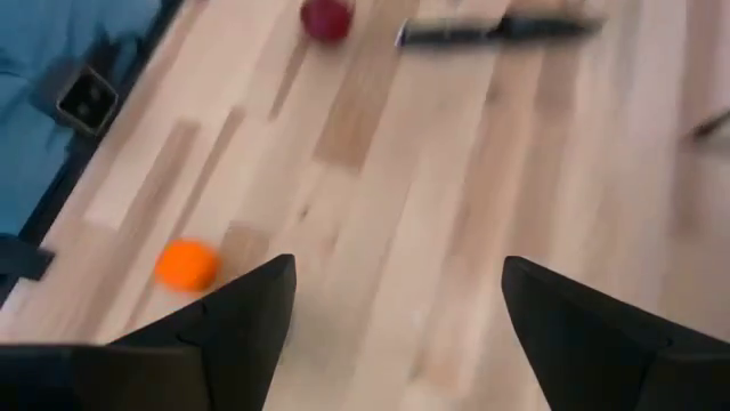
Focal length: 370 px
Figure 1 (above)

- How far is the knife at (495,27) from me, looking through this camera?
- 35.7 centimeters
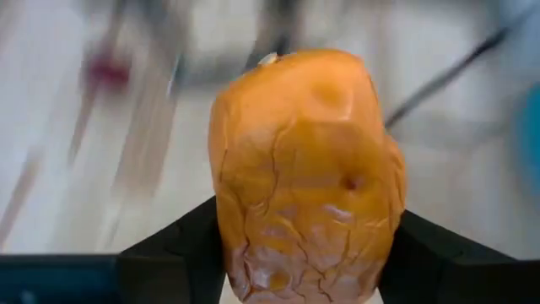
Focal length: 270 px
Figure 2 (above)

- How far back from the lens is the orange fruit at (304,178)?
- 6.6 centimeters
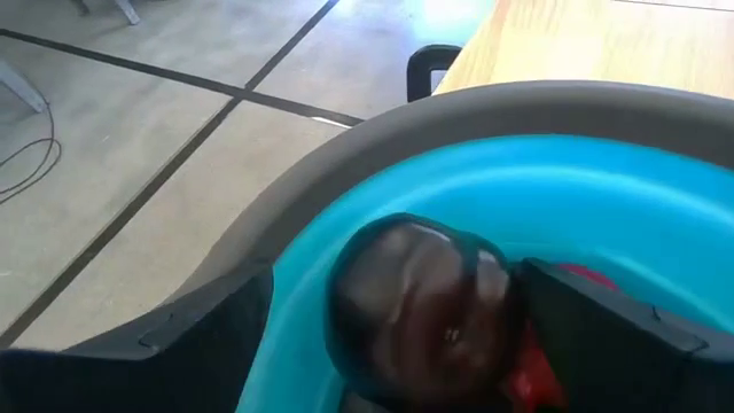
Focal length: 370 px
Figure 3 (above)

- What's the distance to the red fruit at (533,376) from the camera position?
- 10.0 centimeters
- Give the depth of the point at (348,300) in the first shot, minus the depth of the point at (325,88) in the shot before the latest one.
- 22.6 centimeters
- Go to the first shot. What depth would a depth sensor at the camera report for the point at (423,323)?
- 28.7 centimeters
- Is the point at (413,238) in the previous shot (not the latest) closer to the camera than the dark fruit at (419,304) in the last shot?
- Yes
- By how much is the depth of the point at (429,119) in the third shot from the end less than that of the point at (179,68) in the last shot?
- 175.9 centimeters
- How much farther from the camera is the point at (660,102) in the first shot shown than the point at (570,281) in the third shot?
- 26.1 centimeters
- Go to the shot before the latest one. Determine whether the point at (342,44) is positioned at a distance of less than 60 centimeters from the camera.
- Yes
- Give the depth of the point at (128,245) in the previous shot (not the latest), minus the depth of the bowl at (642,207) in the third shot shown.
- 15.7 centimeters
